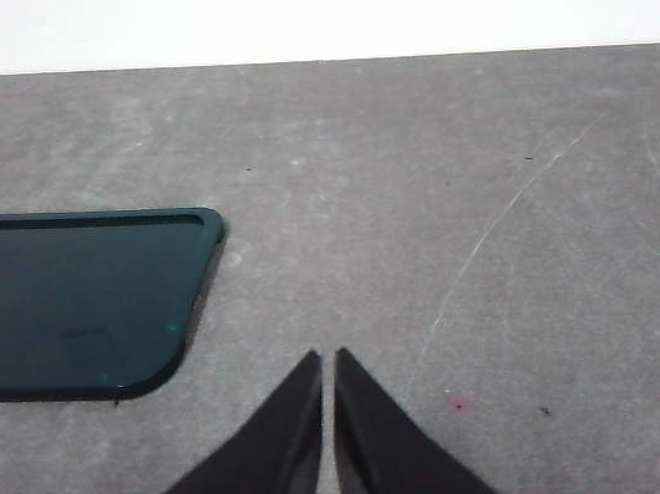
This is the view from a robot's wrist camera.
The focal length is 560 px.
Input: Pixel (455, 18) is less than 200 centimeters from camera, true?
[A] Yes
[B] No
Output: A
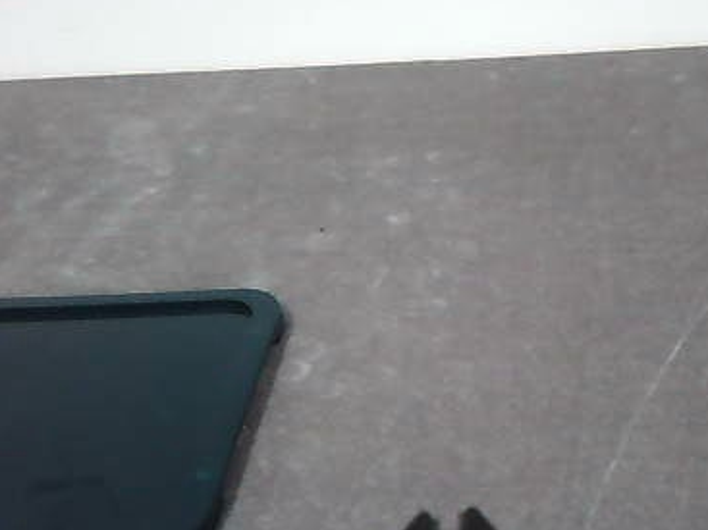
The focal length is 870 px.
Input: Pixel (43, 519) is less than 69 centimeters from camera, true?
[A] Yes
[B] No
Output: A
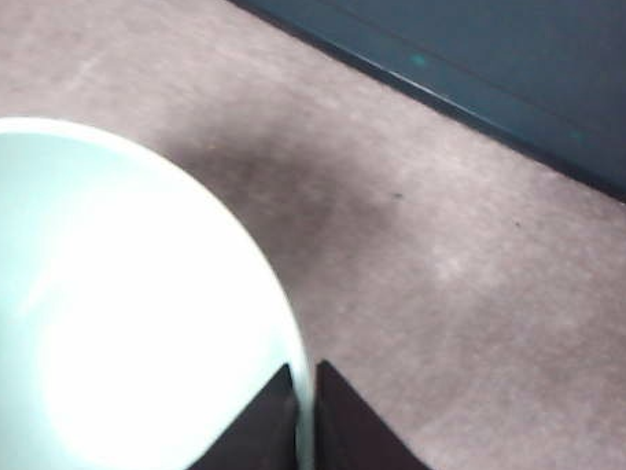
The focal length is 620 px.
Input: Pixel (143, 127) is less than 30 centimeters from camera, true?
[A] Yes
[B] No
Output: A
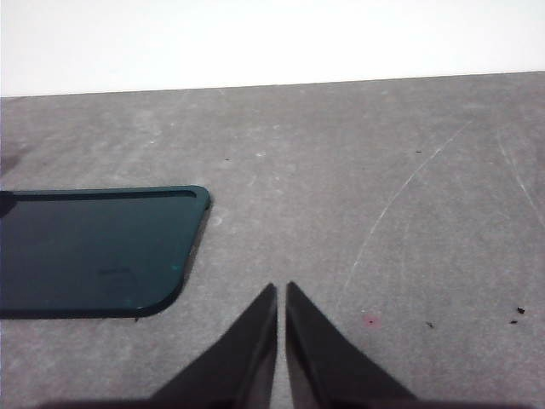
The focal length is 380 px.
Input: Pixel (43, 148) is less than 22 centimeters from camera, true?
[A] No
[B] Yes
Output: A
